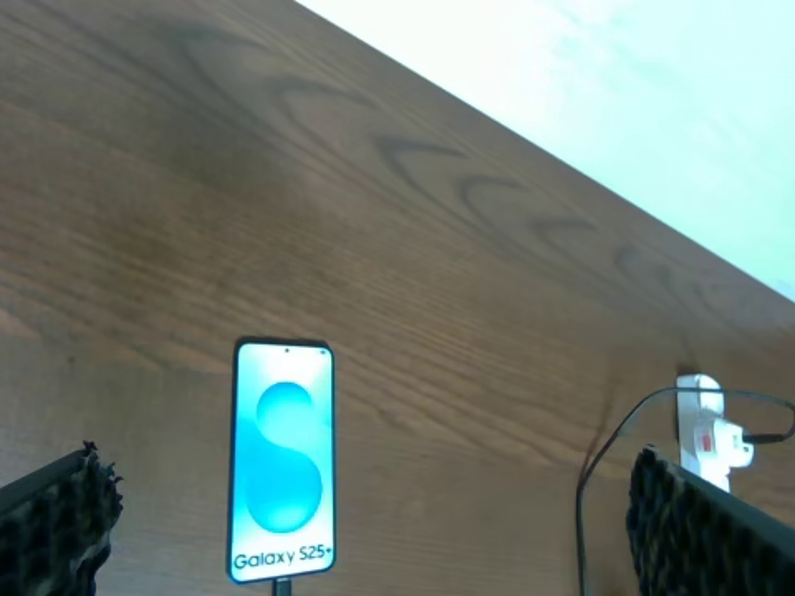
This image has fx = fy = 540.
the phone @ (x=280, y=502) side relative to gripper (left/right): left
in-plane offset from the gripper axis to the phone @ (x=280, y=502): left 0.066 meters; down 0.214 meters
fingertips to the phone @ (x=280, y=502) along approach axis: 0.196 meters
